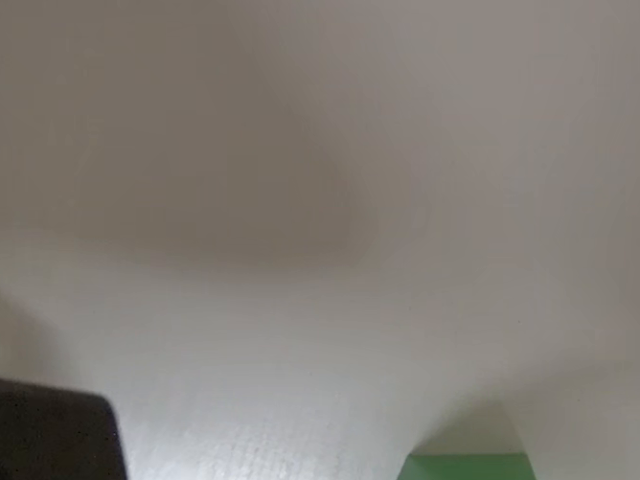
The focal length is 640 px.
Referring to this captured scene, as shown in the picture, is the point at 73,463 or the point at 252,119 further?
the point at 252,119

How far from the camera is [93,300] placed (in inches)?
7.09

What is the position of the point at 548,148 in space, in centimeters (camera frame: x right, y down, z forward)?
(5.9, -2.2, 16.1)

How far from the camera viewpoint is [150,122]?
182 millimetres

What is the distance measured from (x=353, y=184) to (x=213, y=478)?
0.261 feet

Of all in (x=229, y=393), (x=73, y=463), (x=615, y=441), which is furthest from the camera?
(x=229, y=393)

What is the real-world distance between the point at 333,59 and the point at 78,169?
0.070 meters

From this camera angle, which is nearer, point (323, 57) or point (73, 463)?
point (73, 463)

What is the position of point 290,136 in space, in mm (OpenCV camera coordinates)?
(-6, -24, 175)

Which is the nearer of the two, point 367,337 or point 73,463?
point 73,463

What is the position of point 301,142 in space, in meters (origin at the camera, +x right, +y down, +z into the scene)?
(-0.003, -0.022, 0.174)

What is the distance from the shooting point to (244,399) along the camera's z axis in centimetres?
17.0

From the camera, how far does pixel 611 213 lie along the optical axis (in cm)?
15.6

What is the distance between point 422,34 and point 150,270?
89 millimetres

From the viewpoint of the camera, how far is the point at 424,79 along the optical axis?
16.9 centimetres

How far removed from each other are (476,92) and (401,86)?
0.75 inches

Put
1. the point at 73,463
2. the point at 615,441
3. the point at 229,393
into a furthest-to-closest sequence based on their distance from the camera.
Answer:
1. the point at 229,393
2. the point at 615,441
3. the point at 73,463

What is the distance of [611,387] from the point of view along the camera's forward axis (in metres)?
0.151

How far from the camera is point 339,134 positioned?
0.172 meters

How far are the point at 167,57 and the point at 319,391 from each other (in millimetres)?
88

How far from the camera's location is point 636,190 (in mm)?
155

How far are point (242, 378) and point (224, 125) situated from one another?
6.0 cm

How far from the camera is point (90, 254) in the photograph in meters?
0.182
